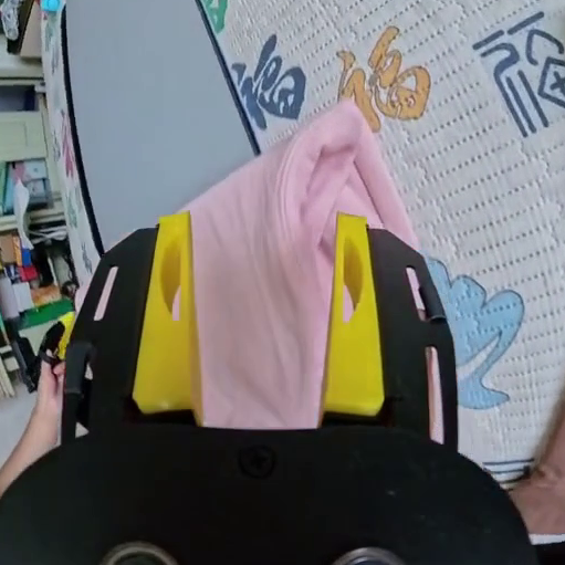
### How far back from the lens is the spot at x=84, y=110?
about 610 millimetres

### Tell me the distance between the spot at x=4, y=365 and the spot at x=480, y=101.
about 3529 millimetres

### what's the real distance the spot at x=84, y=110 to the spot at x=536, y=198
about 896 millimetres

### How far is the spot at x=4, y=365 from me, looking through this camera?
about 2199 millimetres

### What's the depth of the spot at x=489, y=52 in this frame?
about 165 millimetres

### Guess how far the spot at x=536, y=198 is from the lens.
about 189 millimetres

